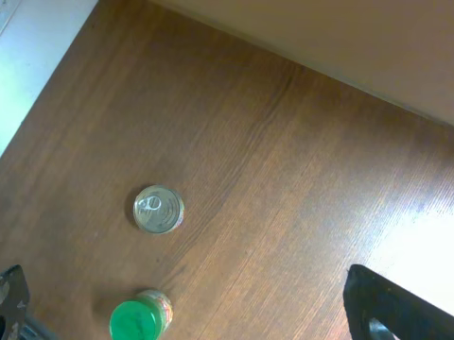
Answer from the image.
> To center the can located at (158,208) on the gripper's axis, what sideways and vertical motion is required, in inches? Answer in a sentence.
It's 1.9 inches to the left and 7.1 inches down in the gripper's frame.
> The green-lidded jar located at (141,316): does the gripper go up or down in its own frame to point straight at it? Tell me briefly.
It's down in the gripper's frame.
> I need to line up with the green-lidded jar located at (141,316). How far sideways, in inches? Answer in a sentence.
Laterally, the green-lidded jar located at (141,316) lies away from the gripper tips by 2.5 inches to the left.
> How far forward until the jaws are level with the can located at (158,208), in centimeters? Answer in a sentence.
Moving straight along its axis, the tool tip reaches the level of the can located at (158,208) after 33.5 centimeters.
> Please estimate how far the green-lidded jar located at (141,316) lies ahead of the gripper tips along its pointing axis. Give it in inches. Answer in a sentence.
Along the tool axis, the green-lidded jar located at (141,316) sits beyond the tool tip by 8.3 inches.
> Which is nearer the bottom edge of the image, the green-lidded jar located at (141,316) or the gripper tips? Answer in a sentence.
The green-lidded jar located at (141,316) is closer to the bottom edge than the gripper tips.
